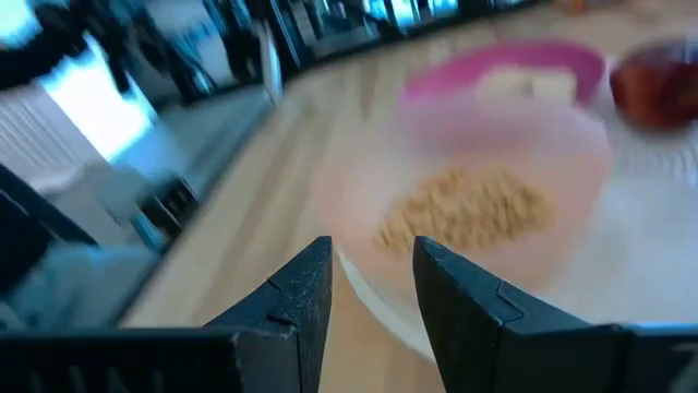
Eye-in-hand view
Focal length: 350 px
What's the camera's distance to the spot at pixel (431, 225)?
about 25.1 cm
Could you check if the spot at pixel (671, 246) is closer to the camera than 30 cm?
yes
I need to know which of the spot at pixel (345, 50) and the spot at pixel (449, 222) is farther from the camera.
the spot at pixel (345, 50)
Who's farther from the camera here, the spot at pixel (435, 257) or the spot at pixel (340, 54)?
the spot at pixel (340, 54)
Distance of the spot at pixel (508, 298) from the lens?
about 6.8 cm
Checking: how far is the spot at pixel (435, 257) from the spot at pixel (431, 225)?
about 16.6 cm
